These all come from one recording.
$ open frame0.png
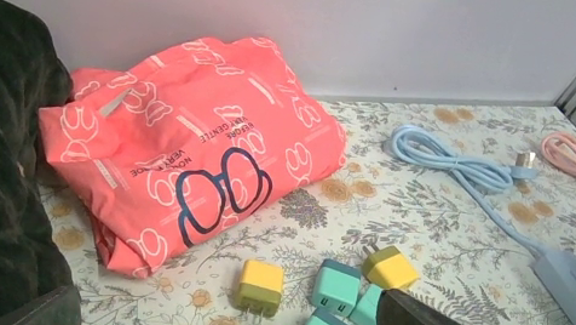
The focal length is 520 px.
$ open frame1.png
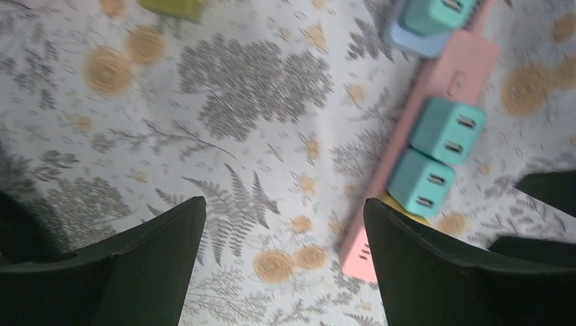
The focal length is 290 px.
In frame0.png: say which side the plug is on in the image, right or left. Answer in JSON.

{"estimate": "right"}

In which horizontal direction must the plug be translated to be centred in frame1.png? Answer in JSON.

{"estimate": "left"}

